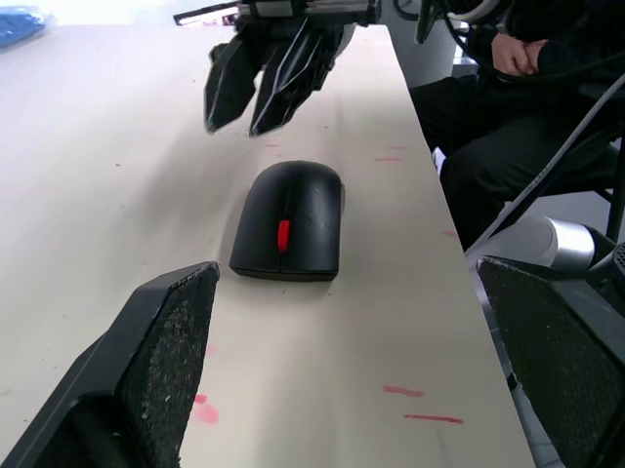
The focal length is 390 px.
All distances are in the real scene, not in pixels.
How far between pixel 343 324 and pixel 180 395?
0.397 ft

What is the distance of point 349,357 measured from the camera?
0.173 meters

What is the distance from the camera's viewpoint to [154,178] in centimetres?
29.8

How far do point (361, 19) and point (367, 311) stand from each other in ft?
0.504

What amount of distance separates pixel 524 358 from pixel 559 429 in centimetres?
1.5

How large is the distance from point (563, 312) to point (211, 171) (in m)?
0.275

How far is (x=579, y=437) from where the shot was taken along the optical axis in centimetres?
6.6

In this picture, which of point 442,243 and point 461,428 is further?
point 442,243

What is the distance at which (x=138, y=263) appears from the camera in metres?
0.224

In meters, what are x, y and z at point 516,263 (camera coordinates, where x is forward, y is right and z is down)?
(0.090, 0.048, 0.007)

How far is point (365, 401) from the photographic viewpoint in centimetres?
15.8

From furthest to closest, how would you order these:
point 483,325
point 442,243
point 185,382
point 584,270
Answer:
point 584,270 > point 442,243 > point 483,325 > point 185,382

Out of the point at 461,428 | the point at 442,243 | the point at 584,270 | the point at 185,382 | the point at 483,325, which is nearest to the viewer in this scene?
the point at 185,382

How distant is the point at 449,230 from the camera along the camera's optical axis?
0.241 meters

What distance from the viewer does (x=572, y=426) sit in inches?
2.67

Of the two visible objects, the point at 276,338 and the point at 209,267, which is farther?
the point at 276,338

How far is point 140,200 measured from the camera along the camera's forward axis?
0.276 metres

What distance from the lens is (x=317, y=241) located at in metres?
0.206

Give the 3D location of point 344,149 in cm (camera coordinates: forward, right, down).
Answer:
(32.8, 2.7, -7.4)

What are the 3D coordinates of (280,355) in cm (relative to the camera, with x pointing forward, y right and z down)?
(17.5, -1.5, 5.5)

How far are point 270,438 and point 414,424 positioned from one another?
5.7cm

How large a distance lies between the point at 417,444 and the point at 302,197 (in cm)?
13.7
